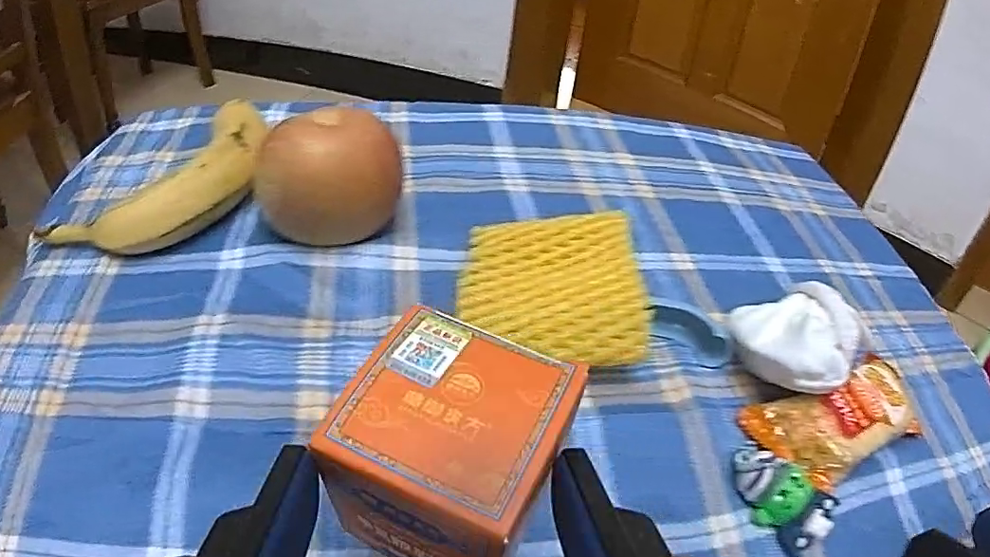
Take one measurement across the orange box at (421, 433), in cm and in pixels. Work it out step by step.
Physical span ~ 4.4 cm
Edges: (339, 396), (539, 487)
Span in pixels = sqrt((539 - 339)**2 + (487 - 396)**2) = 220 px
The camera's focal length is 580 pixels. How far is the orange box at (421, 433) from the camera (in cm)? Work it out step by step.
Depth = focal length * physical span / span in pixels = 580 * 4.4 / 220 = 11.6 cm
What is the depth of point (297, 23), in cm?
154.8
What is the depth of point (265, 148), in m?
0.246
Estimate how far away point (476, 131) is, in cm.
37.6
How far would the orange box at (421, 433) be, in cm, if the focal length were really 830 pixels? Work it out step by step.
Depth = focal length * physical span / span in pixels = 830 * 4.4 / 220 = 16.6 cm
